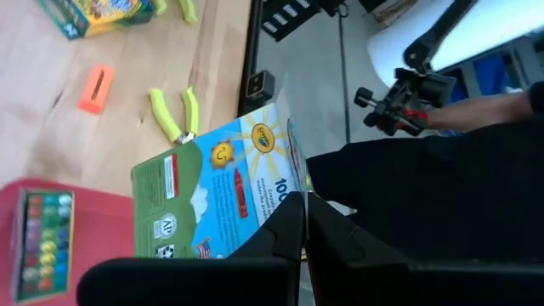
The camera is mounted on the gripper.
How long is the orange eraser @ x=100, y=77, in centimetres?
Best guess, 6.1 cm.
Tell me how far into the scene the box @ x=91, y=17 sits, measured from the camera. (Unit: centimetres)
The camera is 31.8 cm from the box @ x=91, y=17.
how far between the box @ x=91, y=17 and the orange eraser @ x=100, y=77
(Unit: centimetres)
They're about 6.9 cm apart.
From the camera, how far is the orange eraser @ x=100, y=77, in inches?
Maybe 12.8 in.
